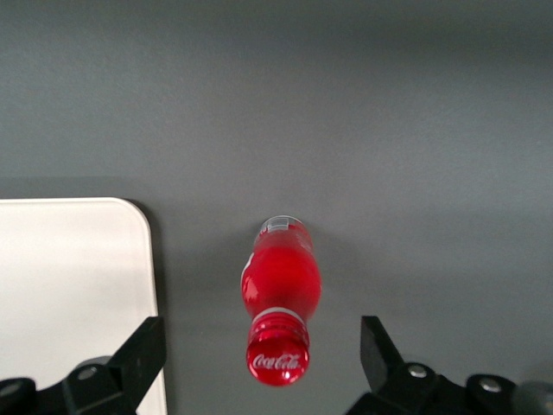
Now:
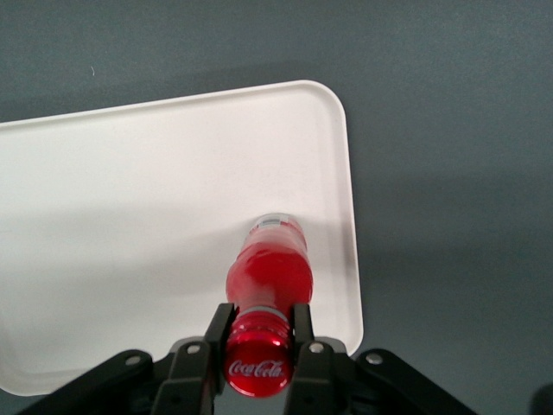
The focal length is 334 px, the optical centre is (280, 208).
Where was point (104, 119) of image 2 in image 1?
out of view
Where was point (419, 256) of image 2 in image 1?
[221, 362]
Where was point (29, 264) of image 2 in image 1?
out of view
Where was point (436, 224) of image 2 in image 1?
[236, 335]
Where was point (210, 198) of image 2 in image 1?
[28, 291]
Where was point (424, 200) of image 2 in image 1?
[224, 313]
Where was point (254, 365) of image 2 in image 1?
moved
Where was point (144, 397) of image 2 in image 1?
on the gripper
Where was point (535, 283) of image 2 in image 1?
[330, 397]
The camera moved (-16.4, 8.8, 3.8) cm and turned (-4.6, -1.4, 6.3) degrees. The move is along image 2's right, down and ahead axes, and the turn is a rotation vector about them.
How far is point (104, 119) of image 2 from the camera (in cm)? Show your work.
Same point in image 1: out of view, so can't triangulate
Depth ≈ 27.2 cm
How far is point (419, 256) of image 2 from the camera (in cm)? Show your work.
Same point in image 1: (221, 362)
Lens distortion: small
Without the rotation = (221, 362) rotated by (4.6, 1.4, -6.3) degrees = (246, 335)
Disparity in x = 246 - 419 = -173 px
Pixels from centre = 246 - 280 = -34 px
Depth = (focal length × move right - pixels from centre × move ahead) / disparity = (334 × (-16.4) - (-34) × 3.8) / (-173) = (-5477.6 - (-129.2)) / (-173) = -5348.4 / (-173) = 30.9 cm
